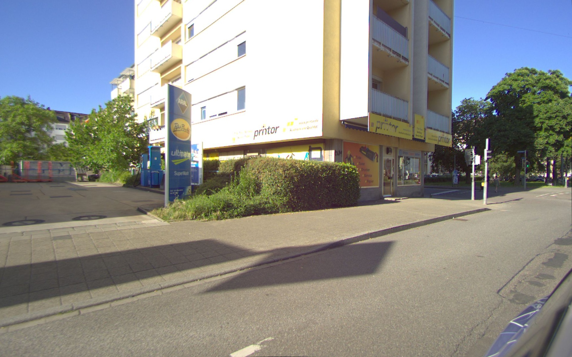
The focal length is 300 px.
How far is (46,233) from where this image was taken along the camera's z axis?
622 cm

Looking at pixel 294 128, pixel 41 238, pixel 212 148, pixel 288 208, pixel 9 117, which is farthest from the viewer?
pixel 9 117

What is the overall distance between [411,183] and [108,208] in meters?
16.5

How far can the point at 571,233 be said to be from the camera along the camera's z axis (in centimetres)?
779

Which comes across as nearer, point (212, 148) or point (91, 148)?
point (212, 148)

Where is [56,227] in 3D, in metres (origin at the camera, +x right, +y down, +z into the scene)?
(-5.16, 1.15, 6.76)

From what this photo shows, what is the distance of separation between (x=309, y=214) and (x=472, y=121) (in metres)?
38.5

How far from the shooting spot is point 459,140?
1574 inches

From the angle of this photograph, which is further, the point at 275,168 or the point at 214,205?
the point at 275,168

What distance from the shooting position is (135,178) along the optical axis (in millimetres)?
19130

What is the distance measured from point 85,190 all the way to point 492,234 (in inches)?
697

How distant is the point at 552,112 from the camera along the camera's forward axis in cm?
3170

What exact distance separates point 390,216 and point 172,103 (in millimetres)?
7842

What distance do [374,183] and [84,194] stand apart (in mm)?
14307

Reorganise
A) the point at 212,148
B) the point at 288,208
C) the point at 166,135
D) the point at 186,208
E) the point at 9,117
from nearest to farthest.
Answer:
the point at 186,208
the point at 166,135
the point at 288,208
the point at 212,148
the point at 9,117

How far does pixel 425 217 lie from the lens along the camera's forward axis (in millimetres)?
9367

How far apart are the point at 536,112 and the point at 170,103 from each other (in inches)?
1563

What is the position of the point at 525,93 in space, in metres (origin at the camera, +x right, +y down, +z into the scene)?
(28.49, -9.22, 34.59)

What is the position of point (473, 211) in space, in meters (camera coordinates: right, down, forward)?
(7.73, 1.42, 11.96)

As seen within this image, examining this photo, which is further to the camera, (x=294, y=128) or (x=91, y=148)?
(x=91, y=148)

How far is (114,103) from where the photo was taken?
25.6 m

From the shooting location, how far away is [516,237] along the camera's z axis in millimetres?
7298

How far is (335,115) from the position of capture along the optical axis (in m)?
13.0
